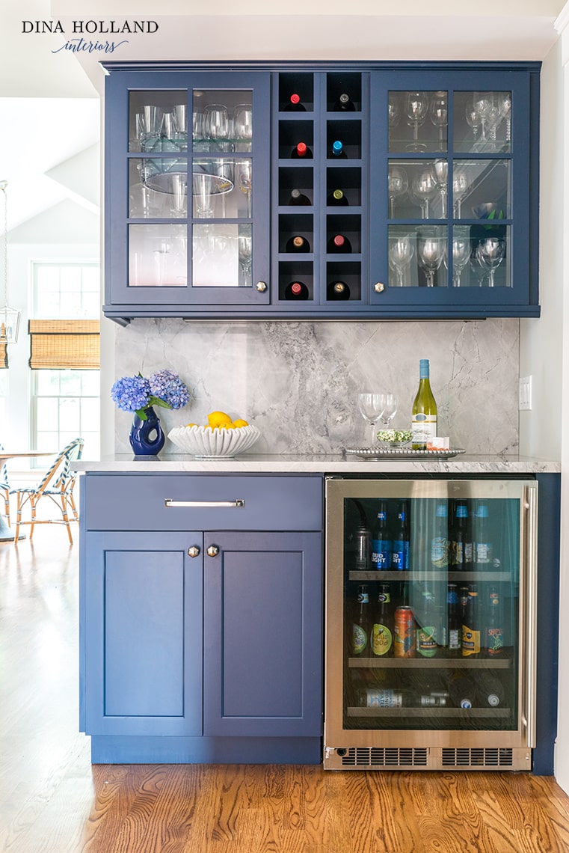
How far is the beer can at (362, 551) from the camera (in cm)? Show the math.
Edge pixels: (363, 526), (362, 570)
Actual size: about 13.8 cm
Size in the image = sqrt((363 - 362)^2 + (570 - 526)^2) = 44 px
Focal length: about 670 px
Distance = focal length * actual size / size in the image = 670 * 13.8 / 44 = 210.1 cm
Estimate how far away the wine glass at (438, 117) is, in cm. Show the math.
Edge pixels: (440, 91), (440, 151)
Actual size: about 21.4 cm
Size in the image = 151 - 91 = 60 px
Distance = focal length * actual size / size in the image = 670 * 21.4 / 60 = 239.0 cm
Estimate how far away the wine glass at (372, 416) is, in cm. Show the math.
Edge pixels: (376, 393), (372, 446)
Actual size: about 19.2 cm
Size in the image = sqrt((376 - 372)^2 + (446 - 393)^2) = 53 px
Distance = focal length * actual size / size in the image = 670 * 19.2 / 53 = 242.7 cm
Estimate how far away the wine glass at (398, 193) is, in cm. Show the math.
Edge pixels: (394, 166), (394, 218)
Actual size: about 18.4 cm
Size in the image = 218 - 166 = 52 px
Distance = focal length * actual size / size in the image = 670 * 18.4 / 52 = 237.1 cm
